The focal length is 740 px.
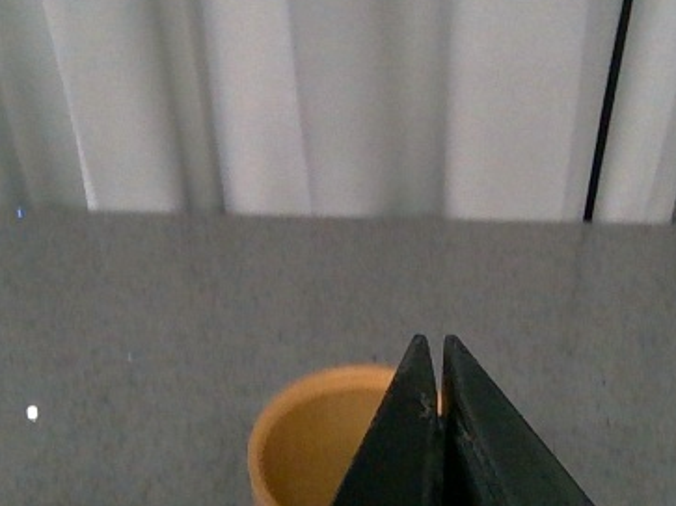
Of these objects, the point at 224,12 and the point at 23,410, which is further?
the point at 224,12

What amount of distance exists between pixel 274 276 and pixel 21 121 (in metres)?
0.300

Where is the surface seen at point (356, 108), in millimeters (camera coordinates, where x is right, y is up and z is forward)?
(15, 117, 594)

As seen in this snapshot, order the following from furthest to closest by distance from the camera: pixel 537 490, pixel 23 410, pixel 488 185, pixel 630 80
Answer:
pixel 488 185
pixel 630 80
pixel 23 410
pixel 537 490

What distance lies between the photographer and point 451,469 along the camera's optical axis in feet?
0.262

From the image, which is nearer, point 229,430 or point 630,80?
point 229,430

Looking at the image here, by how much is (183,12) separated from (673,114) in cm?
39.9

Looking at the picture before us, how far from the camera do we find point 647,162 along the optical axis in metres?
0.594

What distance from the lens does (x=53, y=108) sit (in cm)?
64.0

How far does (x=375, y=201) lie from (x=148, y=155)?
20.1 centimetres

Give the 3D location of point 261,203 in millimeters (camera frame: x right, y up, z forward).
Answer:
(-66, 44, 650)

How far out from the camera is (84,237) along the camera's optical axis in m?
0.628

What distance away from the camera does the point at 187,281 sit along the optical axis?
0.575m

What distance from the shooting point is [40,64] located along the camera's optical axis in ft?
2.107

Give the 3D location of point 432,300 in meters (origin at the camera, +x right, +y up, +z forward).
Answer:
(0.070, -0.034, 0.548)

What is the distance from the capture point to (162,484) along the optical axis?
423 mm

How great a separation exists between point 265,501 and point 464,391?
0.186 metres

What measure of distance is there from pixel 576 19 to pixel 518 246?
7.24 inches

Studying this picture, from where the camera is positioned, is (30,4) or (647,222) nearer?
(30,4)

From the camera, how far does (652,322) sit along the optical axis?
524 mm

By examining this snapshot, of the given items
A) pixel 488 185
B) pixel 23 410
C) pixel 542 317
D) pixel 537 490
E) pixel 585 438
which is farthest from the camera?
pixel 488 185

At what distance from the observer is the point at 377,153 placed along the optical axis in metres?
0.630

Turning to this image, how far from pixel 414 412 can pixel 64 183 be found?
0.680m
